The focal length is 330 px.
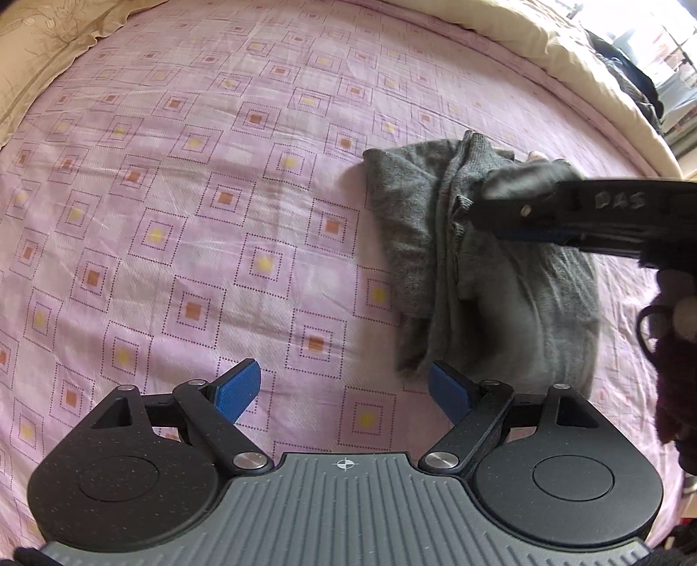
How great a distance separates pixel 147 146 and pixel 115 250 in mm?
98

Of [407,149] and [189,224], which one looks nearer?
[189,224]

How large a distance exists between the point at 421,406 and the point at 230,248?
0.566 feet

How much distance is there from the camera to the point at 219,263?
0.686 feet

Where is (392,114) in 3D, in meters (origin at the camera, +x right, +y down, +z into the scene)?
(0.049, -0.185, 0.303)

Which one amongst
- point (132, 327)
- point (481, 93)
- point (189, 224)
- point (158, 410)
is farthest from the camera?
point (481, 93)

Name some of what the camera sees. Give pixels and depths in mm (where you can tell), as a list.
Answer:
- pink bedsheet [196,196]: 218 mm
- grey knit garment [500,270]

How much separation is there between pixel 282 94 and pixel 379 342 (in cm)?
24.6

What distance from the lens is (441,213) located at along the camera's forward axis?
0.242 meters

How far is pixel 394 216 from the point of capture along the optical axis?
0.790 ft

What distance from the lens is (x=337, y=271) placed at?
0.231 m

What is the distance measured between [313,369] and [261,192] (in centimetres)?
13.5

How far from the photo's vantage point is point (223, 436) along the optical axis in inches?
2.72

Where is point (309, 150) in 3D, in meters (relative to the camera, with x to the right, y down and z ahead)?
(-0.030, -0.119, 0.256)

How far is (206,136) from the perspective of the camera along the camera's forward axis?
0.771ft

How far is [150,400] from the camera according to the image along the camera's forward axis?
84 mm

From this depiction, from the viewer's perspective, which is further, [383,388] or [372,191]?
[372,191]

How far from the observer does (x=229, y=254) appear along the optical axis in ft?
0.699
